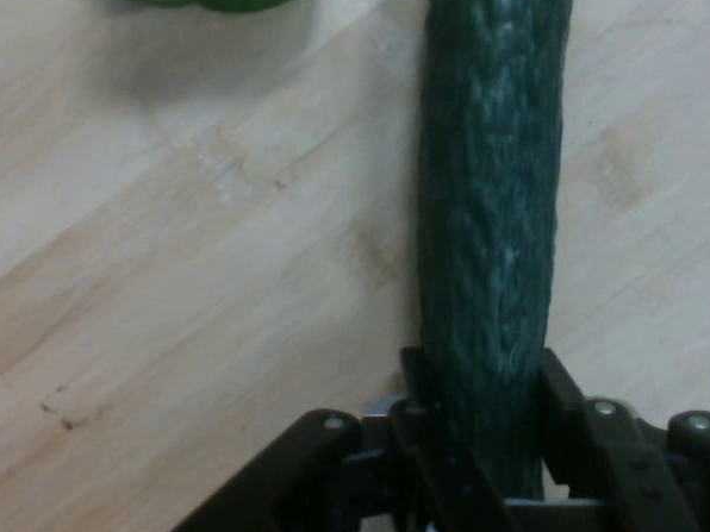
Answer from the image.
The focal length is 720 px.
Operator: Estimate, in the real 3D scene, the distance from point column 365, row 216 to point column 201, row 170.
Robot: 4.8 centimeters.
Operator: Let me know the depth of point column 683, row 287.
Robot: 20.8 centimeters.
Operator: How far does the camera sit from point column 236, row 327?
Robot: 20.6 centimeters.
Operator: Say the depth of point column 330, row 355.
Robot: 20.5 centimeters.
